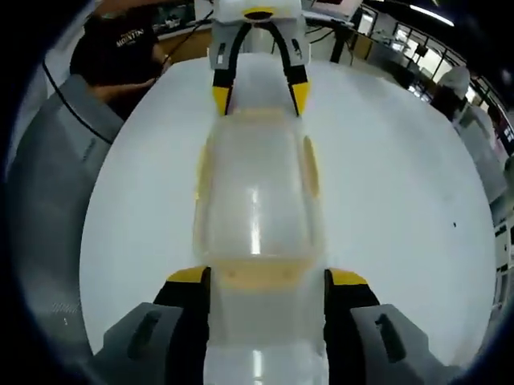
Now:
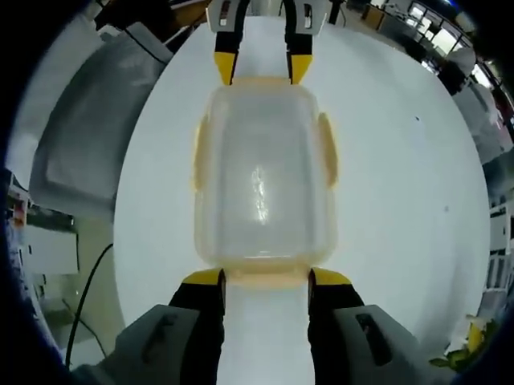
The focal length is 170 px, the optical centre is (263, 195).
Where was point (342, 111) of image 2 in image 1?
[379, 283]
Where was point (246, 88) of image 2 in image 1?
[215, 260]
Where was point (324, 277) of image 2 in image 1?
on the gripper
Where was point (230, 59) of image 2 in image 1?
moved
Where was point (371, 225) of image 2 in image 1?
out of view
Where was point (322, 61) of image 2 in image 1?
[351, 152]
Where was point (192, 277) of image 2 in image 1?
on the gripper
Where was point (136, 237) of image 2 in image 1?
out of view
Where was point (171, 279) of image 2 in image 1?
out of view
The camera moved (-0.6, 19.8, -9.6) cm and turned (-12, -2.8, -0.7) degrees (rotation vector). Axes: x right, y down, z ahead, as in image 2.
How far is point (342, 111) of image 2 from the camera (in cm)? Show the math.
Match in image 1: (379, 283)
Lens distortion: too large to triangulate
Depth ≈ 22.9 cm
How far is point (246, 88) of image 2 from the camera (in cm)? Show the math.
Match in image 1: (215, 260)
Lens distortion: too large to triangulate
Depth ≈ 23.6 cm
